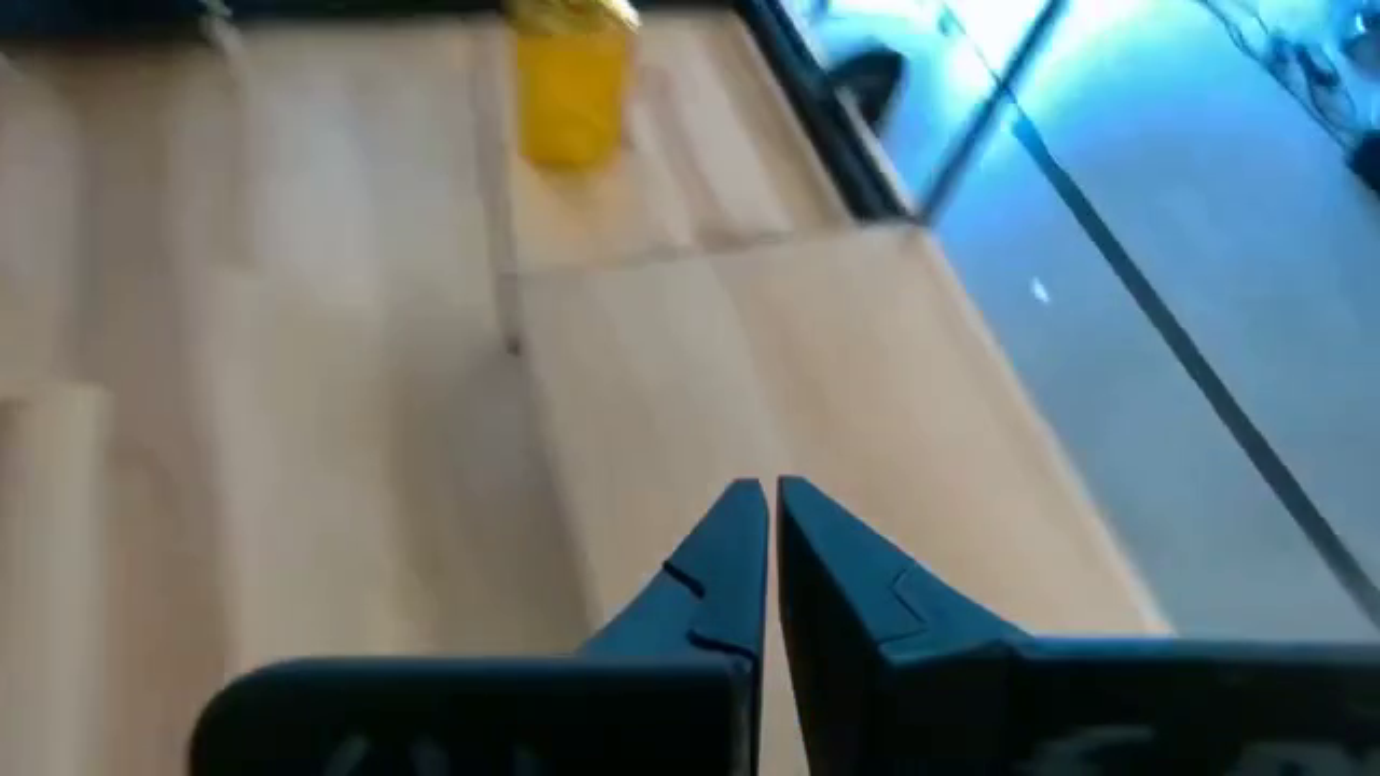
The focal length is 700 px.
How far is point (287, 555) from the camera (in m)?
0.259
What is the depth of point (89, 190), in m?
0.320
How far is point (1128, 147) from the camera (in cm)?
199.2
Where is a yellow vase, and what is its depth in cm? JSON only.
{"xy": [572, 33], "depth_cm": 32.9}
